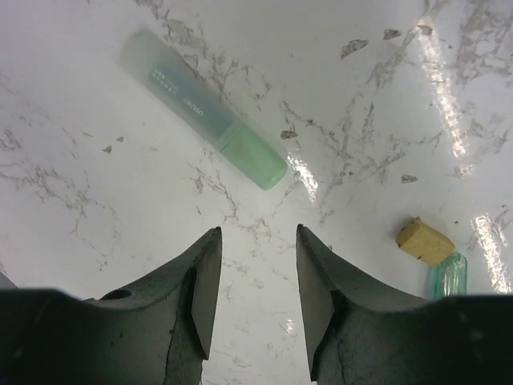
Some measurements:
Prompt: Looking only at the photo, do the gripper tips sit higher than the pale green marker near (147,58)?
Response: No.

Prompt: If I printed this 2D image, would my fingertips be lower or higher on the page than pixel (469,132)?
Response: In the 2D image, the fingertips appear lower than pixel (469,132).

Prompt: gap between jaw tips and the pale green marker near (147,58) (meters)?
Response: It measures 0.127 meters.

